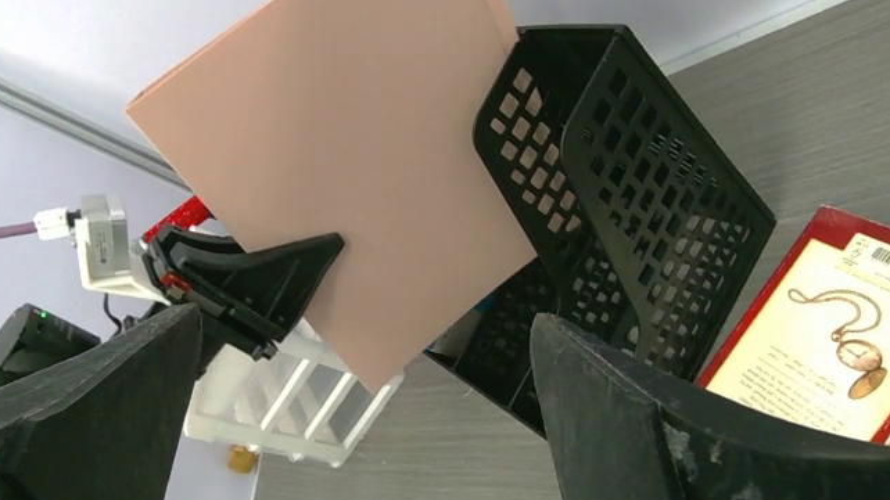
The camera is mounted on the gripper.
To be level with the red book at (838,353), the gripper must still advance 0.129 m.
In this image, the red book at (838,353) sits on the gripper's right.
